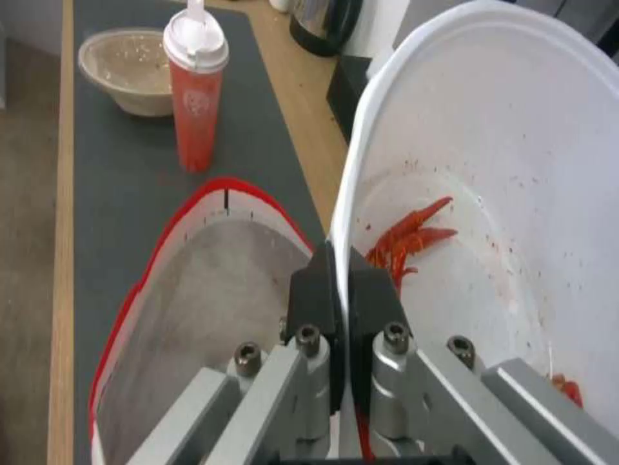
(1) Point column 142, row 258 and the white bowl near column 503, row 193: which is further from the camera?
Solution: point column 142, row 258
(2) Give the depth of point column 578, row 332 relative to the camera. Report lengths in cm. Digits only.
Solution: 19.6
